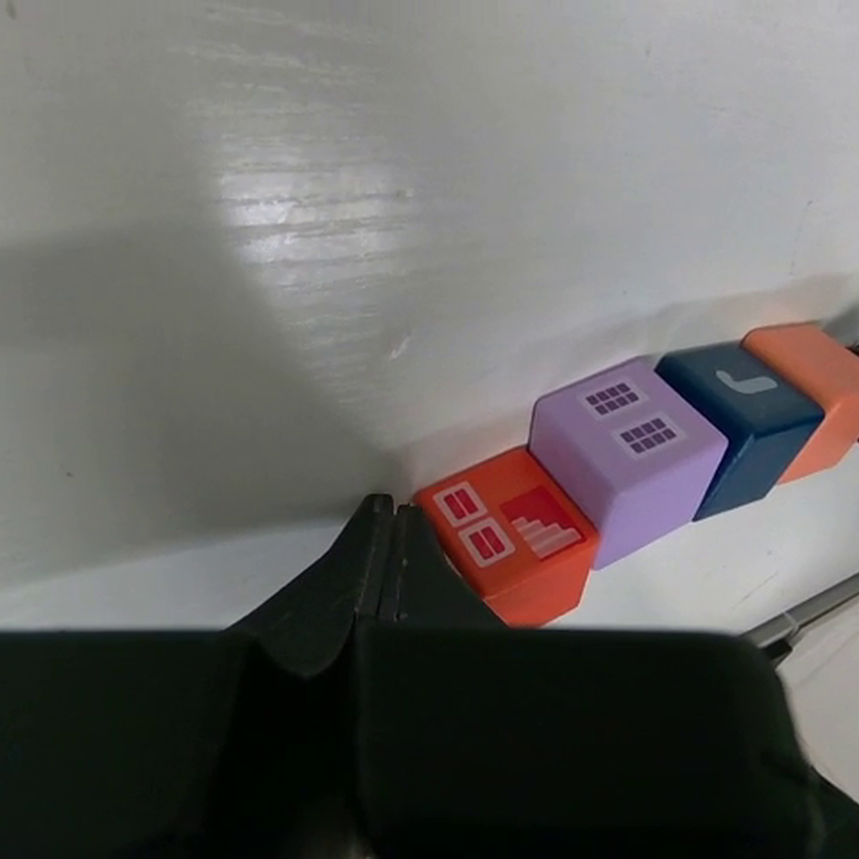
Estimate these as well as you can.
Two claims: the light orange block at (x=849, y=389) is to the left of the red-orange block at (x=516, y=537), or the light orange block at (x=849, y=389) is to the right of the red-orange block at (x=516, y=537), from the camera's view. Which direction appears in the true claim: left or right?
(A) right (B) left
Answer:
A
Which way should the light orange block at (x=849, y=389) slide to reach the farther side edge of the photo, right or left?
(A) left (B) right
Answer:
A
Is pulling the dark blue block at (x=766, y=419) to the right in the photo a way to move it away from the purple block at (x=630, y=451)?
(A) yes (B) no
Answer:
A
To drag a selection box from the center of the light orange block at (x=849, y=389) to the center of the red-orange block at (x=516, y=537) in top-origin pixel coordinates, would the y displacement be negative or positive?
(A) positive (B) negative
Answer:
A
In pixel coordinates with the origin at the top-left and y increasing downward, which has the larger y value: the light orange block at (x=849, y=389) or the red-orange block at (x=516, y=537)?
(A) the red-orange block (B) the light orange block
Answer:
A
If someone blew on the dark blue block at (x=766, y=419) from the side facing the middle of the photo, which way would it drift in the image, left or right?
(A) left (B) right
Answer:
B
